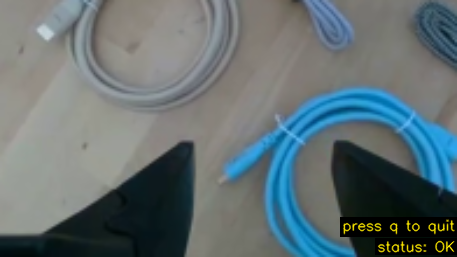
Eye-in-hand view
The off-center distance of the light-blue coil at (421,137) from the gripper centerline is 5.2 in to the right.
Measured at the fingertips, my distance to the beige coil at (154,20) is 9.4 in.
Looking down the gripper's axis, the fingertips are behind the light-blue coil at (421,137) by 6.0 in.
